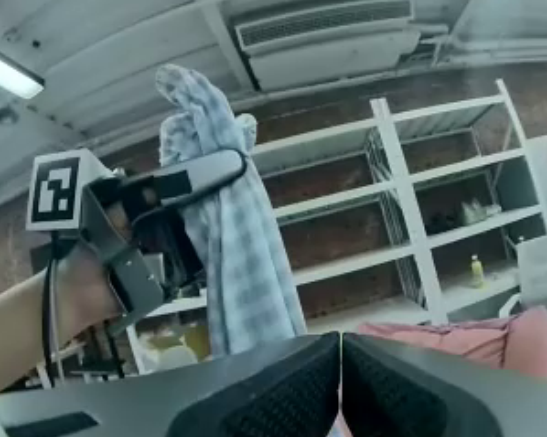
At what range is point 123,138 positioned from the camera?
2.60m

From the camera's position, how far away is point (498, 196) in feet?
6.00

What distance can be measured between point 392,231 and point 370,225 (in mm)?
189

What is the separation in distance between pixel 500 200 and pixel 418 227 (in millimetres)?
1107

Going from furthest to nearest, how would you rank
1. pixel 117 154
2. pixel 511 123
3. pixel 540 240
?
1. pixel 117 154
2. pixel 511 123
3. pixel 540 240

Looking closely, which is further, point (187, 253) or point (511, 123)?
point (511, 123)

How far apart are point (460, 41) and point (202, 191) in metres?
2.64

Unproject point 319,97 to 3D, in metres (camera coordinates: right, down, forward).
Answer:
(0.383, -1.101, 2.358)

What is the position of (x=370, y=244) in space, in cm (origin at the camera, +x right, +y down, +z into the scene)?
(78.4, 21.8, 216.0)

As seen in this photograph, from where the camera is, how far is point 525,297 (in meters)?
1.19

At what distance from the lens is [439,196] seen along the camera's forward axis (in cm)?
201.9

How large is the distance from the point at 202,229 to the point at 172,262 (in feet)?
0.15

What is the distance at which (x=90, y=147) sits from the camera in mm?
2675

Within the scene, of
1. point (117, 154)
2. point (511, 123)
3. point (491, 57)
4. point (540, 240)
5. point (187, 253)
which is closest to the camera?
point (187, 253)

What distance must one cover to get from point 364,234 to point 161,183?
2129 millimetres

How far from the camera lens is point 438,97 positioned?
2130mm

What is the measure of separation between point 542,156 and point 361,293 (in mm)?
1797

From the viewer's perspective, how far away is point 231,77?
2.48m

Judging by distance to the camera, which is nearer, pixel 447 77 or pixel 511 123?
pixel 511 123

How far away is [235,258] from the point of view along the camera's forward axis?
0.784 ft

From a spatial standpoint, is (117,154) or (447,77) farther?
(117,154)

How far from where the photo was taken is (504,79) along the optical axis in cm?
199.7

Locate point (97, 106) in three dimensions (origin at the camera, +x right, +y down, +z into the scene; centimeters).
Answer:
(-176.5, -104.6, 250.7)
